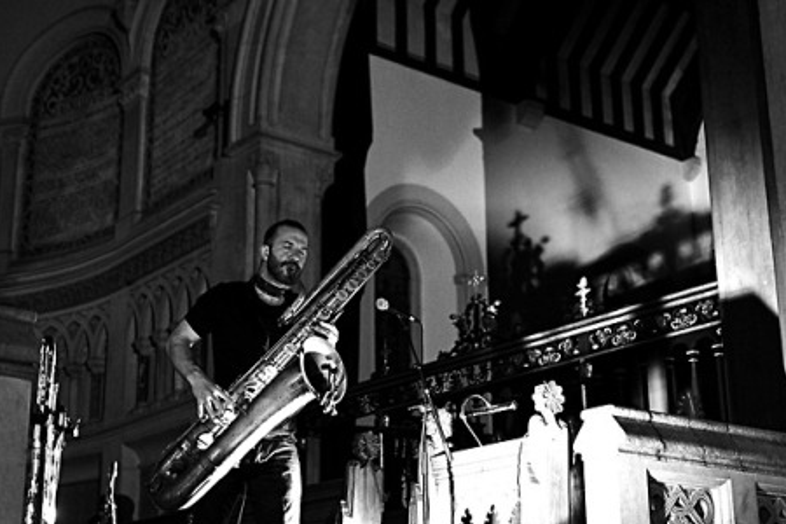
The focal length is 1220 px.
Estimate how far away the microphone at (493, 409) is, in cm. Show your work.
Opposite edges: (464, 413), (517, 405)
Actual span across the line of sight: about 21.2 cm
Span in pixels = sqrt((517 - 464)^2 + (413 - 405)^2) = 54 px
Depth = focal length * actual span / span in pixels = 1220 * 21.2 / 54 = 479.0 cm
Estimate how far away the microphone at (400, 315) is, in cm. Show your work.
Opposite edges: (375, 301), (420, 322)
Actual span across the line of sight: about 18.9 cm
Span in pixels = sqrt((420 - 375)^2 + (322 - 301)^2) = 50 px
Depth = focal length * actual span / span in pixels = 1220 * 18.9 / 50 = 461.2 cm
